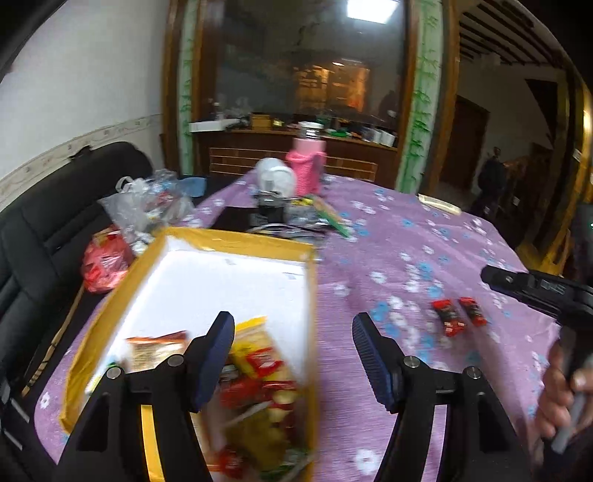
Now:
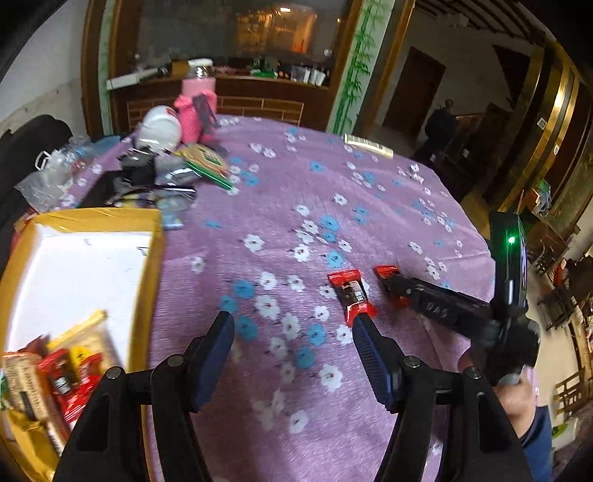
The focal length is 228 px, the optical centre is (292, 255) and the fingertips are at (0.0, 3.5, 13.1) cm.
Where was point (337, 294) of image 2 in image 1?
[439, 315]
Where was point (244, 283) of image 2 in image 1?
[381, 302]
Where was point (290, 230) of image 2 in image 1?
[403, 270]
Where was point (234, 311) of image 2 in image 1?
[381, 320]
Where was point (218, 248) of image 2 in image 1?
[357, 279]
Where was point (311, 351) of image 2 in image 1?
[427, 352]
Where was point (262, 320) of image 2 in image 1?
[397, 328]
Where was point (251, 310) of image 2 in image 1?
[390, 320]
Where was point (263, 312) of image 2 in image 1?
[397, 323]
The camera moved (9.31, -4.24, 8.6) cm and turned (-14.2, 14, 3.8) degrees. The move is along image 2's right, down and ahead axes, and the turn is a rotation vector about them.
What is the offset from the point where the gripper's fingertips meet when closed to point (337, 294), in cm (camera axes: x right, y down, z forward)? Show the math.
In image 1: (439, 315)
Lens distortion: too large to triangulate
Estimated depth ≈ 24.5 cm
Right of the camera = (x - centre x) · depth / focal length = (337 - 292) · 24.5 / 228 = 4.8 cm
Down from the camera = (y - centre y) · depth / focal length = (294 - 255) · 24.5 / 228 = 4.2 cm
From the fingertips = (right, down, depth) - fingertips = (4.8, 4.2, 24.5) - (0.0, 3.5, 13.1) = (4.8, 0.7, 11.4) cm
Between the fingers? no
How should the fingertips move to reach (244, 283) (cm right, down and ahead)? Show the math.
In image 1: (381, 302)
Lens distortion: too large to triangulate
Estimated depth ≈ 21.4 cm
Right of the camera ≈ -4.7 cm
Down from the camera ≈ 2.6 cm
From the fingertips = (right, down, depth) - fingertips = (-4.7, 2.6, 21.4) - (0.0, 3.5, 13.1) = (-4.7, -0.9, 8.3) cm
Between the fingers? no
